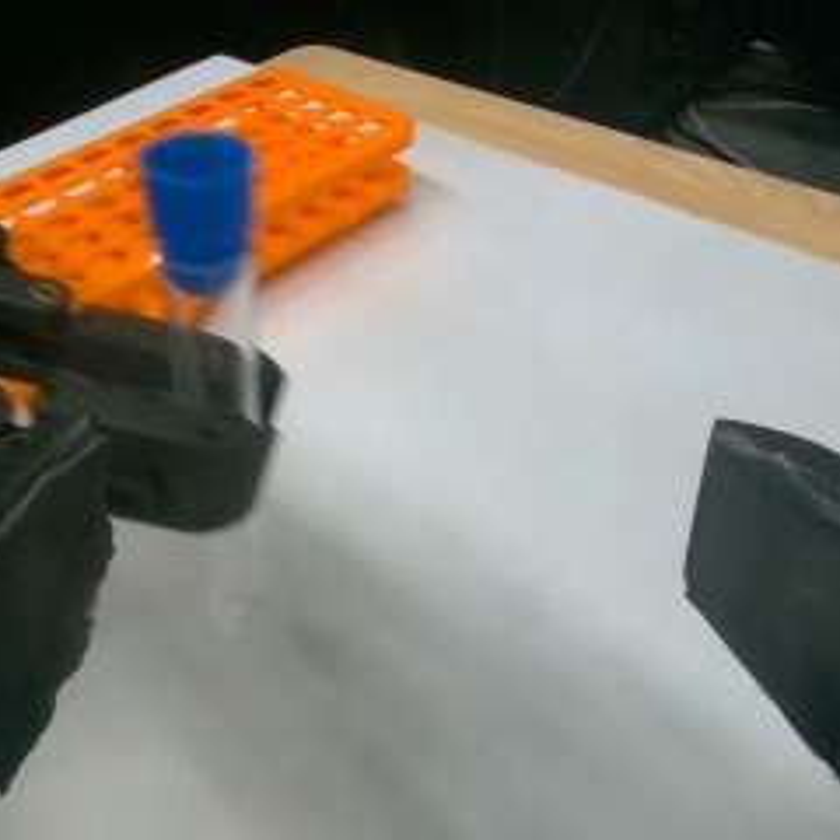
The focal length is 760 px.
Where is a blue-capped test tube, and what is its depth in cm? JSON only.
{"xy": [194, 162], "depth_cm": 10.3}
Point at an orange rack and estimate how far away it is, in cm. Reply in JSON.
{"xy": [330, 138], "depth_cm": 38.7}
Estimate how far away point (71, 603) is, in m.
0.080
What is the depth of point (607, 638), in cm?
23.6
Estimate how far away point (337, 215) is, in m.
0.387
